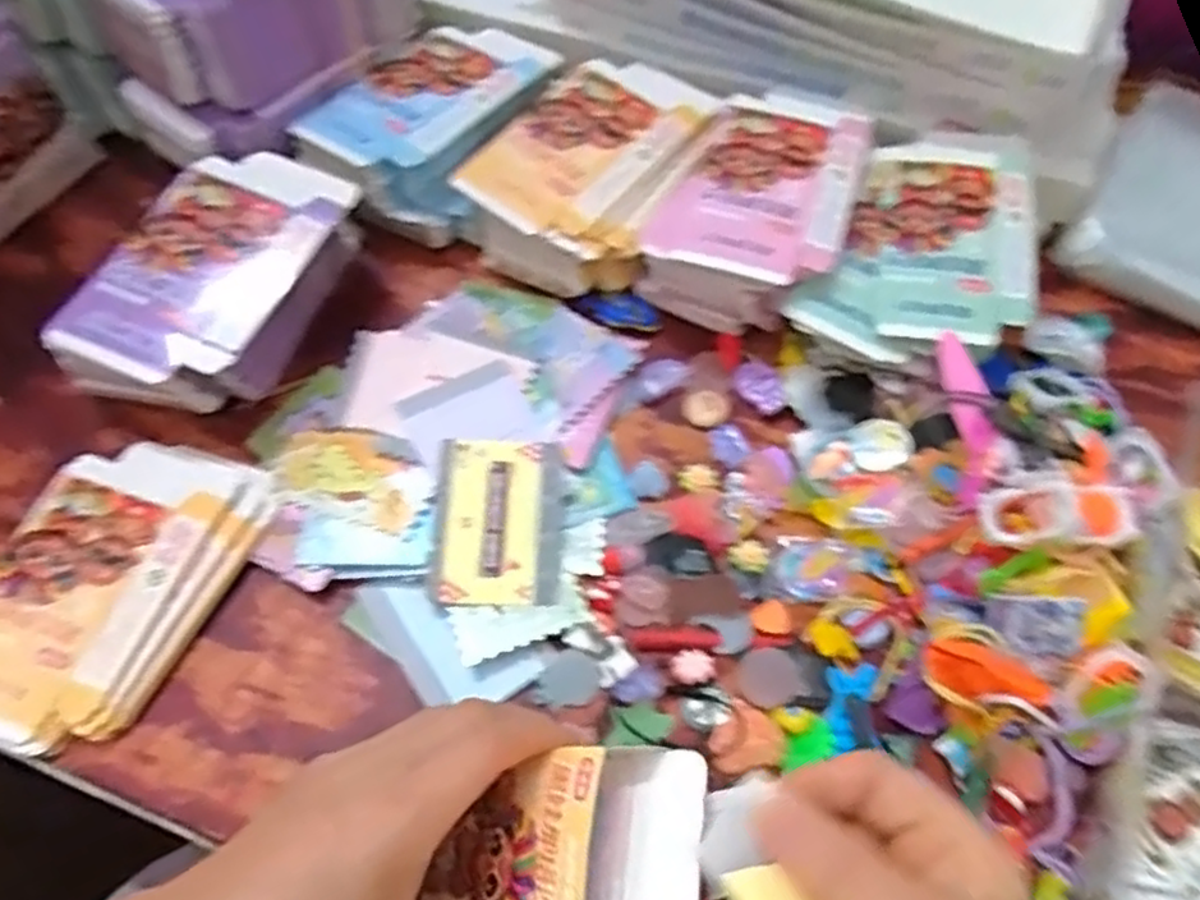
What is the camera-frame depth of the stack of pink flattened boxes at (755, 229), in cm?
48.4
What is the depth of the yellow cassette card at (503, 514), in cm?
42.0
